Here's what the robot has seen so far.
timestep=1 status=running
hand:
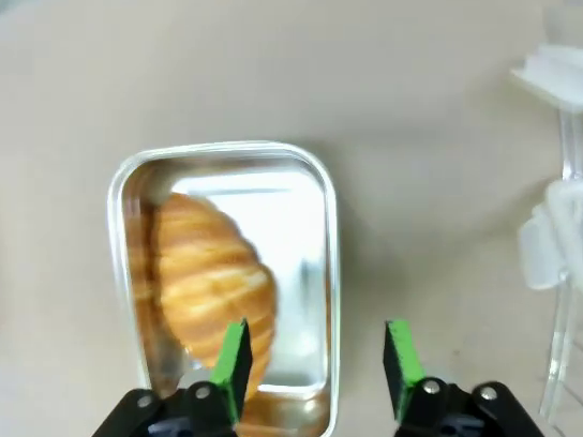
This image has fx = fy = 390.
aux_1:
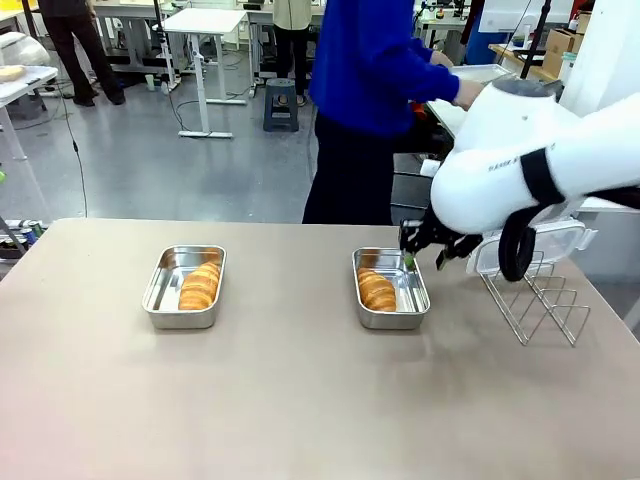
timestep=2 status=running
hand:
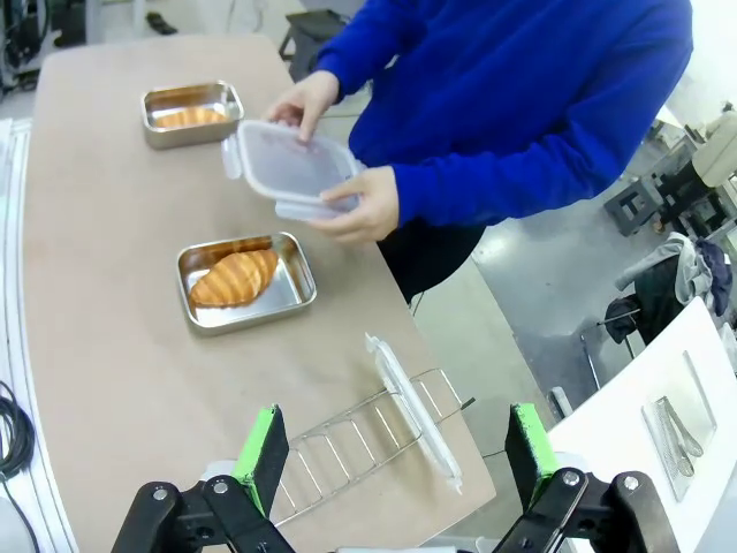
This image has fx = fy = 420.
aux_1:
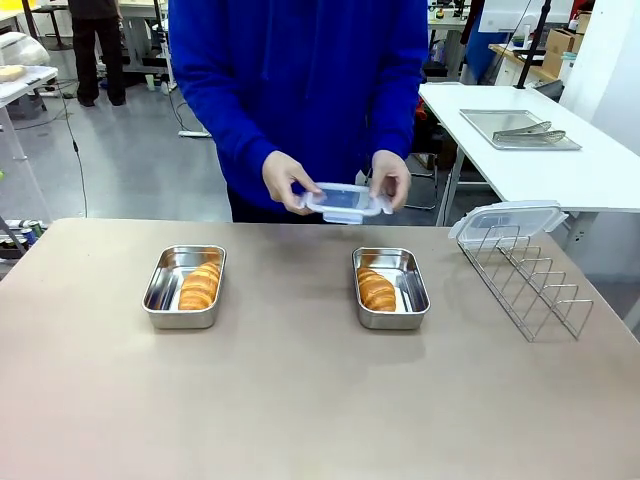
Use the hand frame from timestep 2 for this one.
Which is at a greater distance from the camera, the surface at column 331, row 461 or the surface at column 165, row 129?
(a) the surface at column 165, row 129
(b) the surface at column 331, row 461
a
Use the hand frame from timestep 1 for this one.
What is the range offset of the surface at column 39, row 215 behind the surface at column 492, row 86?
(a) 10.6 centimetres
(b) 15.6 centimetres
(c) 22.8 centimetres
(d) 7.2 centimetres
d
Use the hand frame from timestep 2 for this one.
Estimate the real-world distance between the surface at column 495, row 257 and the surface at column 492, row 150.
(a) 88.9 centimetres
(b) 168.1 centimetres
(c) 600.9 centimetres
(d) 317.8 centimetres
b
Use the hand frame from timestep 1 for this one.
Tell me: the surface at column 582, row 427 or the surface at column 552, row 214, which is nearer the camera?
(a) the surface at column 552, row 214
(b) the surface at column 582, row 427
a
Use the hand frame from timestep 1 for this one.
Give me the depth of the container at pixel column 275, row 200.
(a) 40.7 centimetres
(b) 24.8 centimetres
b
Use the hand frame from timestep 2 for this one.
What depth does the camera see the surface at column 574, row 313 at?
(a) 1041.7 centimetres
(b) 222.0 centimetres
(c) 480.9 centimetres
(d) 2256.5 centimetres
b
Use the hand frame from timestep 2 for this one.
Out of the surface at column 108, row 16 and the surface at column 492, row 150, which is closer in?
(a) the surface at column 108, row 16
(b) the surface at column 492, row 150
b
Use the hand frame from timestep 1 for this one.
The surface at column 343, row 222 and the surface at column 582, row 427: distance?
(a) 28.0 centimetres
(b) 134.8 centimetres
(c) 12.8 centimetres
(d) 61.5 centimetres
a
